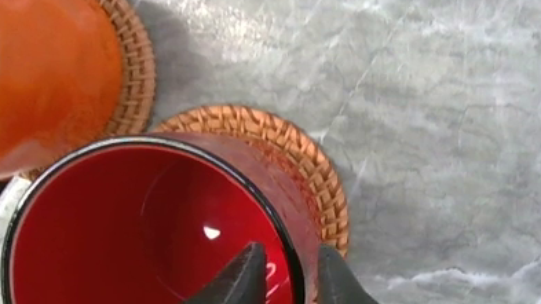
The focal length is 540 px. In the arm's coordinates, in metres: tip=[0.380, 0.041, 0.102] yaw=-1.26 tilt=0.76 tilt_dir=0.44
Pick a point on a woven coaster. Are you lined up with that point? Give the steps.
Woven coaster: at (131, 114)
Spot straight below the gripper: (289, 258)
Gap right in the picture: about -0.082 m
Gap up in the picture: about 0.041 m
Picture right, in the arm's axes = (cos(yaw), sin(yaw)) = (cos(-1.26), sin(-1.26)) = (0.306, -0.952)
Picture up, in the arm's axes = (-sin(yaw), cos(yaw)) = (0.952, 0.306)
Move = gap right * picture right + gap up * picture up = -0.082 * (0.306, -0.952) + 0.041 * (0.952, 0.306) = (0.014, 0.091) m
New position = tip + move = (0.380, 0.041) + (0.014, 0.091) = (0.394, 0.132) m
Distance to move = sqrt(0.014^2 + 0.091^2) = 0.092 m
Lined up (within 0.02 m)? 0.092 >= 0.02, so no
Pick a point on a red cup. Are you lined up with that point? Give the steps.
Red cup: at (135, 220)
Spot straight below the gripper: (289, 258)
Gap right in the picture: about -0.072 m
Gap up in the picture: about -0.001 m
Picture right, in the arm's axes = (cos(yaw), sin(yaw)) = (cos(-1.26), sin(-1.26)) = (0.306, -0.952)
Picture up, in the arm's axes = (-sin(yaw), cos(yaw)) = (0.952, 0.306)
Move = gap right * picture right + gap up * picture up = -0.072 * (0.306, -0.952) + (-0.001) * (0.952, 0.306) = (-0.023, 0.068) m
New position = tip + move = (0.380, 0.041) + (-0.023, 0.068) = (0.357, 0.109) m
Distance to move = sqrt((-0.023)^2 + 0.068^2) = 0.072 m
Lined up (within 0.02 m)? 0.072 >= 0.02, so no
